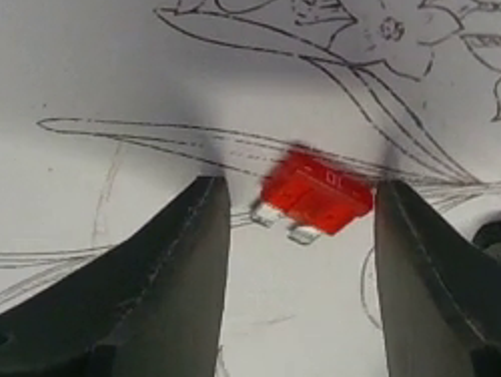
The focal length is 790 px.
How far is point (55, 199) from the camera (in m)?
0.152
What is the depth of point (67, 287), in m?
0.092
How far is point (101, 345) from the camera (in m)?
0.072
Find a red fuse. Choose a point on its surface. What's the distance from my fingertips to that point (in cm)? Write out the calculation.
Where the fingertips would meet: pixel (272, 193), depth ≈ 15.0 cm
Red fuse: pixel (307, 191), depth ≈ 14.9 cm
Ahead = object depth − fingertip depth = 14.9 − 15.0 = -0.1 cm
Right of the fingertips ≈ 0.7 cm
Down from the fingertips ≈ 0.0 cm
Straight-line distance = √(ahead² + right² + down²) = √((-0.1)² + 0.7² + 0.0²) = 0.7 cm
